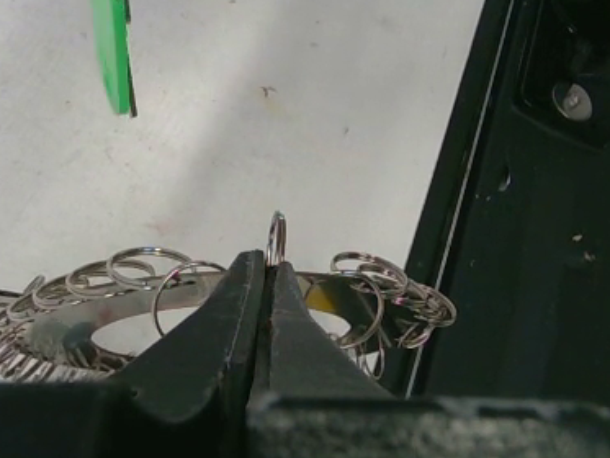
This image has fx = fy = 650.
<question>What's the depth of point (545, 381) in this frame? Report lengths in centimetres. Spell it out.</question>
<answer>thirty-five centimetres</answer>
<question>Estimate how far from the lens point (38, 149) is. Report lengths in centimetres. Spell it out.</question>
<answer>thirty centimetres</answer>
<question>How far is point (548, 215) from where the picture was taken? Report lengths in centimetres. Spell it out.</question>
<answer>thirty-nine centimetres</answer>
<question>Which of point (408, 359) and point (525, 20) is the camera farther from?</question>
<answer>point (525, 20)</answer>
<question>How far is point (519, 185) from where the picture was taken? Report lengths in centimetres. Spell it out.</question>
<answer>thirty-nine centimetres</answer>
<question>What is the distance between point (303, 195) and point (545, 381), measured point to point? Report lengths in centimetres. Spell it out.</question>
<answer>sixteen centimetres</answer>
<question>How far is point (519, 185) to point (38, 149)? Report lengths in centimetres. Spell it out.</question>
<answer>twenty-seven centimetres</answer>
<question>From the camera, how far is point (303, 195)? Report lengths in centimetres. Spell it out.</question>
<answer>thirty-four centimetres</answer>
